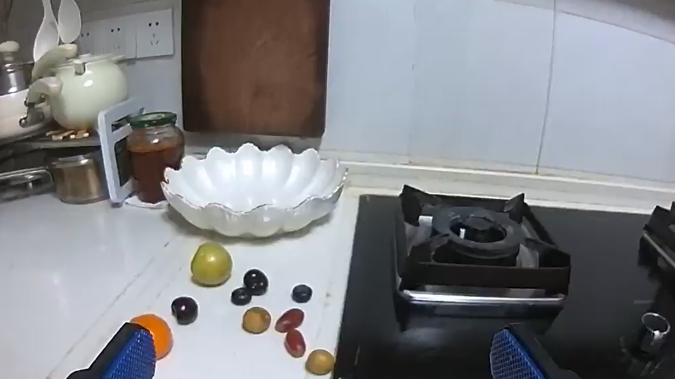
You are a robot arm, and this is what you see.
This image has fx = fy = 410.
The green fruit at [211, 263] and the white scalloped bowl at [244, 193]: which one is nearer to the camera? the green fruit
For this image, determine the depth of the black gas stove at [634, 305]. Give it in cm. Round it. approx. 40 centimetres
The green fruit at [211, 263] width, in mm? approx. 46 millimetres
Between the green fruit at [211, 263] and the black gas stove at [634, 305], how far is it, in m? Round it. approx. 0.52 metres
